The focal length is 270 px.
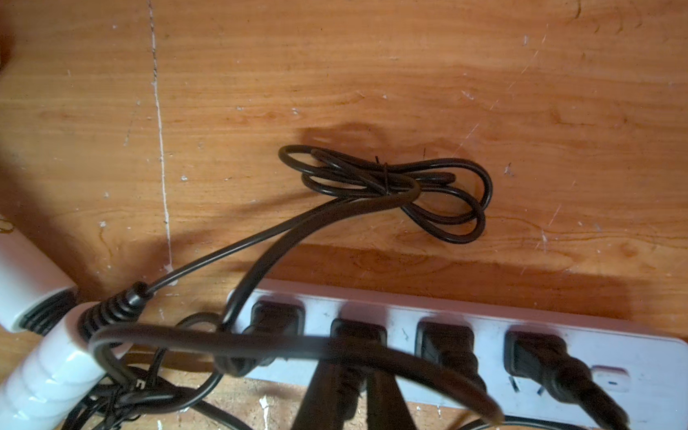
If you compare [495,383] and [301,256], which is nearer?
[495,383]

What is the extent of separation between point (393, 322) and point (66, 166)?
23.6 centimetres

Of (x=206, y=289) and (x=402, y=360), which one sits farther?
(x=206, y=289)

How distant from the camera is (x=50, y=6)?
0.645 ft

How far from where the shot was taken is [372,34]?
0.565 ft

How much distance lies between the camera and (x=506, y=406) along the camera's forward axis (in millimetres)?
139

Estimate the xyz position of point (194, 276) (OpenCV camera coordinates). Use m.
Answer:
(-0.096, 0.037, 0.182)

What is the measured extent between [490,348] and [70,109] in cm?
29.8

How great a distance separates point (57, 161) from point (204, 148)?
0.105 meters

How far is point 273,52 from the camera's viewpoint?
17.9 cm

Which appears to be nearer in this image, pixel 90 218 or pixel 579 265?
pixel 579 265

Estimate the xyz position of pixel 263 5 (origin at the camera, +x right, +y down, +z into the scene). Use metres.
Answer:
(-0.053, -0.131, 0.180)

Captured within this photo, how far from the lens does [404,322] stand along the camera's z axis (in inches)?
5.46

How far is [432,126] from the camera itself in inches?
6.59

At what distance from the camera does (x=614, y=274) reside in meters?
0.155

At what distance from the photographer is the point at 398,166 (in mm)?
161

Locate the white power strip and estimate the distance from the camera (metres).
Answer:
[648, 360], 0.127 metres

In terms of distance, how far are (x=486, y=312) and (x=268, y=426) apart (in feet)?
0.478
